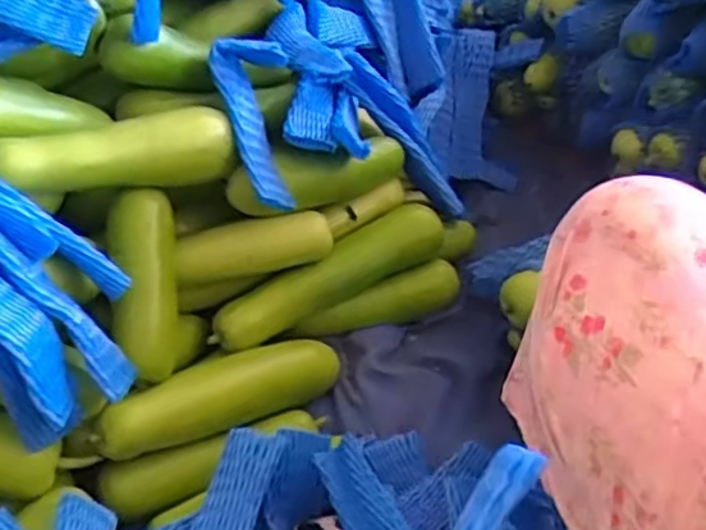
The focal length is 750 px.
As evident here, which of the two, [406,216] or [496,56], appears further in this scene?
[496,56]

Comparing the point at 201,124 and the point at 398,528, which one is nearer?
the point at 398,528

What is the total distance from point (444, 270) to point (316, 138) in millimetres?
234

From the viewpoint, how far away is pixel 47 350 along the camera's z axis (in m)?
0.568

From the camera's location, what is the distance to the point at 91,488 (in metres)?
0.670

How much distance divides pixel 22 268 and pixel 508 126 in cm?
72.1

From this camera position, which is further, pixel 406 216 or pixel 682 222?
pixel 406 216

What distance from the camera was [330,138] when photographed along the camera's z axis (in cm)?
72.7

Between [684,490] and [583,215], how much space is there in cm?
18.1

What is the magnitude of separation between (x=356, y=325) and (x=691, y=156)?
0.422 m

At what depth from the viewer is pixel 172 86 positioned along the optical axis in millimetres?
745

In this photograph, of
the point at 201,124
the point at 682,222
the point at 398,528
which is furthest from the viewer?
the point at 201,124

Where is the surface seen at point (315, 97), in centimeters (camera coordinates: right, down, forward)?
(-3.9, -17.3, 77.5)

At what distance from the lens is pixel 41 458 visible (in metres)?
0.621

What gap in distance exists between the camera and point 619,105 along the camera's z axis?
0.894m

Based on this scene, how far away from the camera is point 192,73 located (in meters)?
0.742

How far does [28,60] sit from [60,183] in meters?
0.165

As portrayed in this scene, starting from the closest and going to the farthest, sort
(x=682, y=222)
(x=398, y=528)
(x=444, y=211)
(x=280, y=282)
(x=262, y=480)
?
(x=682, y=222)
(x=398, y=528)
(x=262, y=480)
(x=280, y=282)
(x=444, y=211)

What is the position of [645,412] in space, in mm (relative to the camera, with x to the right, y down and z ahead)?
(172, 87, 432)

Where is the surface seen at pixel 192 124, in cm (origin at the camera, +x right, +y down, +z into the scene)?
(-14.9, -13.0, 70.0)

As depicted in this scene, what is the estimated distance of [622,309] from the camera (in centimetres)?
45.1

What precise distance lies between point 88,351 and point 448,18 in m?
0.744

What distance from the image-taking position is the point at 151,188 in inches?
27.19
